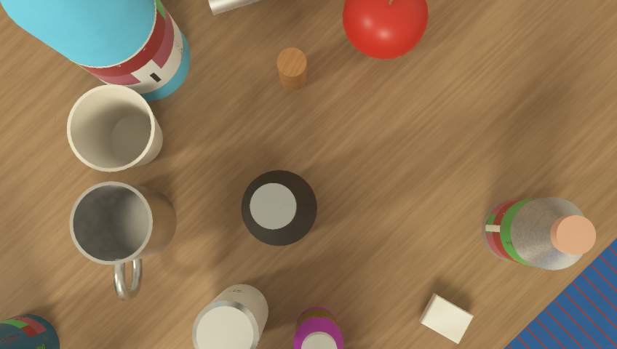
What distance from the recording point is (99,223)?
62.5 cm

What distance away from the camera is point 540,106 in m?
0.67

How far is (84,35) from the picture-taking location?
43.4 cm

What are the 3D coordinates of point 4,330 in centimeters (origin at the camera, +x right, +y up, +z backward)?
(-26.3, -13.5, -57.1)

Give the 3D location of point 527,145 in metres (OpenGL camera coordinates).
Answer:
(0.220, 0.030, -0.663)

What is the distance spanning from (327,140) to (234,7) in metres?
0.16

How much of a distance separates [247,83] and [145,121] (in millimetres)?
109

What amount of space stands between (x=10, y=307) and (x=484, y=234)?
0.47m

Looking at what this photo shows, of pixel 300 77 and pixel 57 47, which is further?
pixel 300 77

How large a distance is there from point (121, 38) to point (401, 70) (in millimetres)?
300

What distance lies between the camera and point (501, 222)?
1.947ft

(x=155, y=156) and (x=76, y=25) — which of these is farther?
(x=155, y=156)

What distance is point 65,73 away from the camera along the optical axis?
2.188 ft

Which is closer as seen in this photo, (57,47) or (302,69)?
(57,47)

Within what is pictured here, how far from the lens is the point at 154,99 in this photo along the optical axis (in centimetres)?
66.3

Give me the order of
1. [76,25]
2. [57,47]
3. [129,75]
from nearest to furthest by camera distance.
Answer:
1. [76,25]
2. [57,47]
3. [129,75]

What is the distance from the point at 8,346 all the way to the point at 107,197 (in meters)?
0.15

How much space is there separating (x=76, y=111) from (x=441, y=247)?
0.37m

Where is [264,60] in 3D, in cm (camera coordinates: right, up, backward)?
(-4.5, 11.5, -66.8)

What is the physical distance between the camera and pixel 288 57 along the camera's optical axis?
599mm

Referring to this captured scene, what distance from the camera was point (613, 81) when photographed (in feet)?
2.19

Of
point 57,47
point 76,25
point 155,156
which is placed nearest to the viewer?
point 76,25

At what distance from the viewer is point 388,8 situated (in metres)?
0.59
